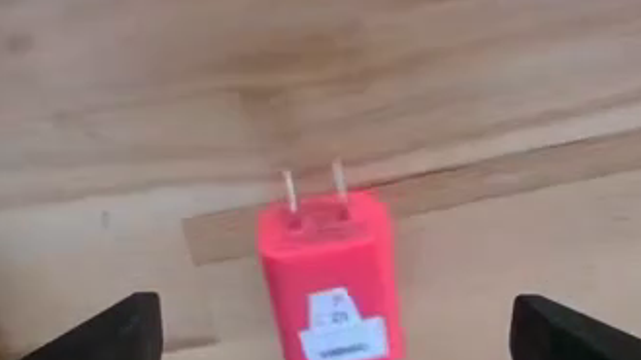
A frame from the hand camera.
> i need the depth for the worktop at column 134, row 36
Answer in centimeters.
about 16.5 cm
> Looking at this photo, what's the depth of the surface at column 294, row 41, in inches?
about 6.6 in
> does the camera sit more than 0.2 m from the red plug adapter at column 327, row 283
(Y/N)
N
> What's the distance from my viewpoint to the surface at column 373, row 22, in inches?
about 6.6 in
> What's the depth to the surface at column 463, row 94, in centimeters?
about 17.5 cm
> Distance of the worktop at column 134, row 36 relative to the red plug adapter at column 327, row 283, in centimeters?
about 8.2 cm
